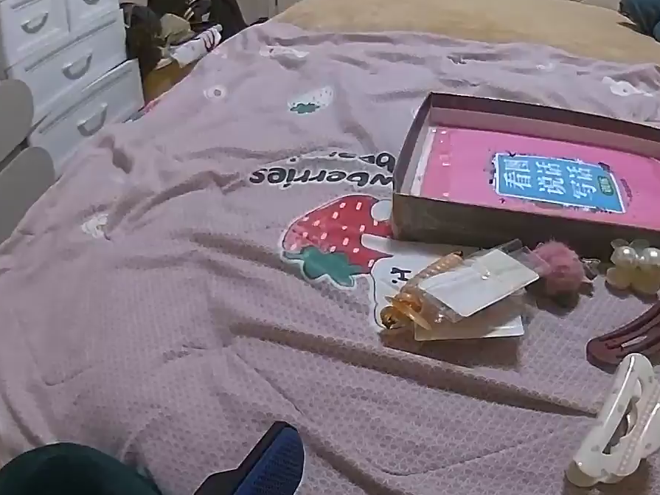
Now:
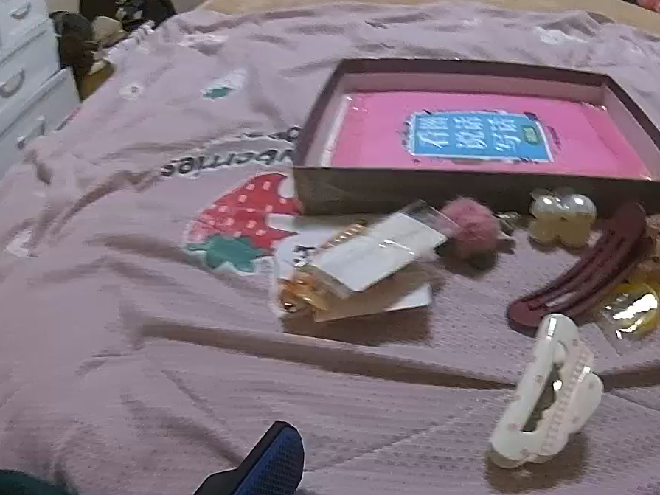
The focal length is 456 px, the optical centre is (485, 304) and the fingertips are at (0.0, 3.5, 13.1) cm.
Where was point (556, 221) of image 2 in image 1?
[632, 270]
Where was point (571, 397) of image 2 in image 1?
[645, 427]
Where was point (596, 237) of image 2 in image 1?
out of view
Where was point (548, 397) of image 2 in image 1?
[623, 426]
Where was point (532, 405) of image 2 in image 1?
[612, 431]
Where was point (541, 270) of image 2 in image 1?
[617, 313]
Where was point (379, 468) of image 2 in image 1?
[469, 477]
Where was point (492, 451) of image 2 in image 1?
[573, 469]
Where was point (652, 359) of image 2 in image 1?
out of view
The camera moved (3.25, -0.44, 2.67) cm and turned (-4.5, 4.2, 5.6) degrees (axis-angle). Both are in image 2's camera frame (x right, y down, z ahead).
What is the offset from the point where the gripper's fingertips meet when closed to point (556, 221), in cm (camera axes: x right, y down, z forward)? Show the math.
In image 1: (632, 270)
Lens distortion: too large to triangulate
Depth: about 29.2 cm
Right of the camera: about 4.7 cm
Down from the camera: about -5.4 cm
From the fingertips = (right, down, depth) - fingertips = (4.7, -5.4, 29.2) - (0.0, 3.5, 13.1) = (4.7, -8.9, 16.1) cm
Between the fingers? no
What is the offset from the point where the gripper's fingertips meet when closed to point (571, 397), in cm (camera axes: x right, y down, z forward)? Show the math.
In image 1: (645, 427)
Lens distortion: too large to triangulate
Depth: about 20.4 cm
Right of the camera: about 4.0 cm
Down from the camera: about 4.3 cm
From the fingertips = (right, down, depth) - fingertips = (4.0, 4.3, 20.4) - (0.0, 3.5, 13.1) = (4.0, 0.8, 7.3) cm
Between the fingers? no
